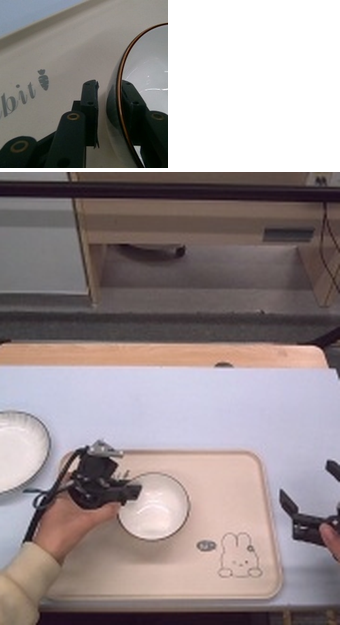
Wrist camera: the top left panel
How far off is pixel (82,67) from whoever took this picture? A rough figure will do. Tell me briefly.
It's roughly 15 centimeters from the lens.
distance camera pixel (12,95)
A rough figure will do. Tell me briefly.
Around 12 centimeters.
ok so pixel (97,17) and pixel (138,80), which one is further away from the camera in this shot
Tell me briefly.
That's pixel (97,17).
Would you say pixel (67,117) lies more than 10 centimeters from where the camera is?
Nope.
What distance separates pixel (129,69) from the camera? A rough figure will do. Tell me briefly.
12 centimeters or so.
